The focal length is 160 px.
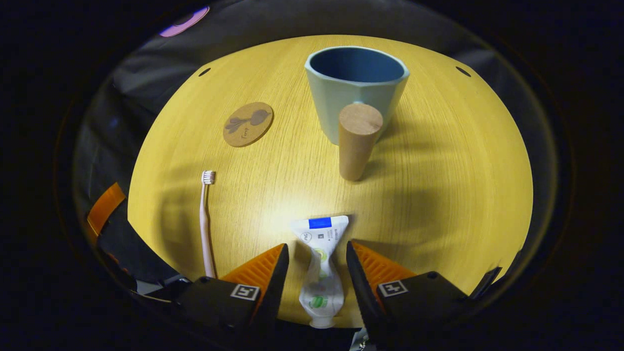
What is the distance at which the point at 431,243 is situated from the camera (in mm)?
120

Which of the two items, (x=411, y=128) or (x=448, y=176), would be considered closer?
(x=448, y=176)

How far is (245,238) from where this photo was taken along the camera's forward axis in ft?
0.526

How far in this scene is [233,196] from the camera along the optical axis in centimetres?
17.9

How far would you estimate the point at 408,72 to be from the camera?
7.4cm

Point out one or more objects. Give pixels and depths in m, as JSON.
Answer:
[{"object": "white toothpaste tube", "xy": [318, 260], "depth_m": 0.124}, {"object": "round brown coaster", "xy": [248, 124], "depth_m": 0.205}, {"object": "pale blue cup", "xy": [354, 90], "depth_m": 0.083}, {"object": "pink toothbrush", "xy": [206, 225], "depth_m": 0.169}]

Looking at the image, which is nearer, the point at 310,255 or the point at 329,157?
the point at 310,255

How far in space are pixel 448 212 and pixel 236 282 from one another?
0.211 metres

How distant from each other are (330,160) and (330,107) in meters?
0.071

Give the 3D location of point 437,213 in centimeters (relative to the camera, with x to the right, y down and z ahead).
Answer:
(13.5, 4.5, 12.8)

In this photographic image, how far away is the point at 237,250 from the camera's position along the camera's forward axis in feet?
0.516

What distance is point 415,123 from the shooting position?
0.534ft

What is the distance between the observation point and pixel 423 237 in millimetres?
125

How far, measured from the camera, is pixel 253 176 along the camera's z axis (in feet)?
0.596

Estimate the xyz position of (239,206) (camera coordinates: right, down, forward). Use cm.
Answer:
(-8.7, 4.1, 17.4)

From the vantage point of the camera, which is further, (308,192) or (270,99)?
(270,99)

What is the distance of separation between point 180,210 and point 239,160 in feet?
0.493

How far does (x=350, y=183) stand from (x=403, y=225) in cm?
7.4
